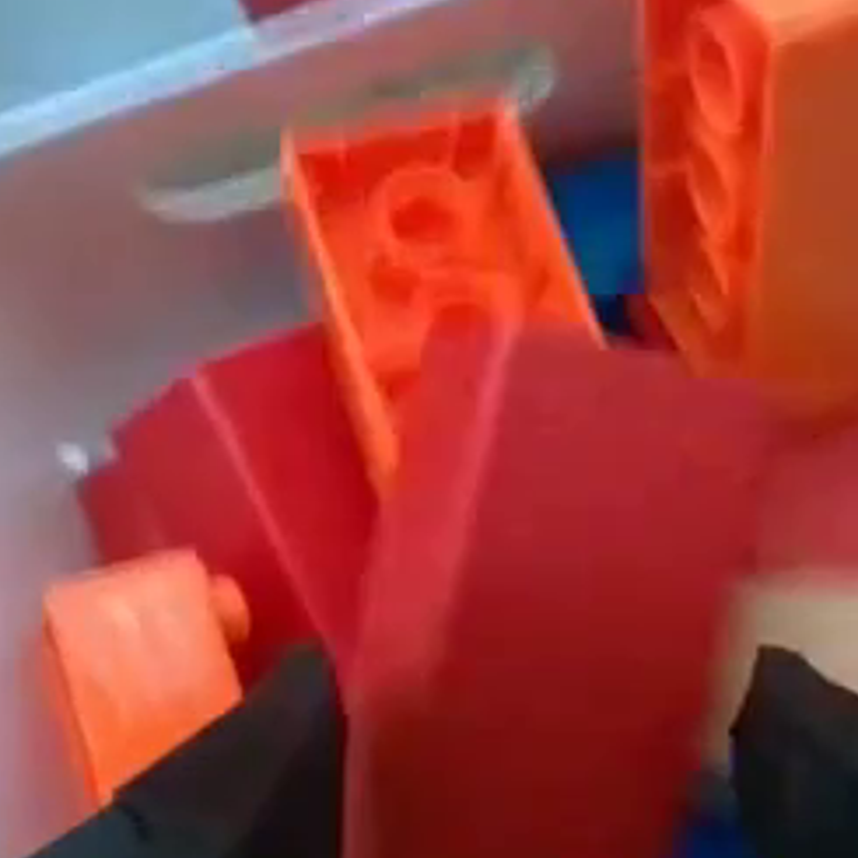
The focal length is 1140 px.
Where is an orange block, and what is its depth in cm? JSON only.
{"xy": [432, 239], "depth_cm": 14.9}
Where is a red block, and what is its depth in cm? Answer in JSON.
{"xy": [565, 534], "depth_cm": 10.3}
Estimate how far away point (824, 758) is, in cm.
8.4
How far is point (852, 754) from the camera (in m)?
0.081
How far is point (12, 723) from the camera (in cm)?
14.5
